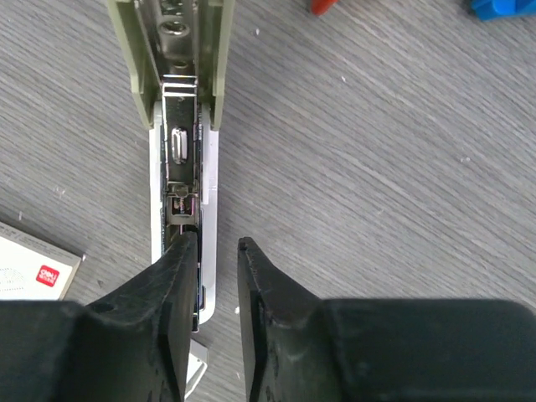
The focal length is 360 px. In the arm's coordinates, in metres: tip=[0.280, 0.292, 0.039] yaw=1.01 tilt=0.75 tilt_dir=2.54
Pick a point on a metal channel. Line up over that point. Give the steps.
Metal channel: pixel (182, 167)
Going straight down, the gripper lands at: (215, 241)
Gap right in the image: about -0.012 m
Gap up in the image: about 0.031 m
Image right, in the arm's axes = (cos(yaw), sin(yaw)) = (cos(1.01), sin(1.01)) = (0.532, 0.847)
Image up, in the arm's axes = (-sin(yaw), cos(yaw)) = (-0.847, 0.532)
Move = gap right * image right + gap up * image up = -0.012 * (0.532, 0.847) + 0.031 * (-0.847, 0.532) = (-0.033, 0.006) m
New position = tip + move = (0.280, 0.292) + (-0.033, 0.006) = (0.247, 0.298) m
Distance to move = sqrt((-0.033)^2 + 0.006^2) = 0.034 m
Lined up already (within 0.02 m)? 0.034 >= 0.02, so no
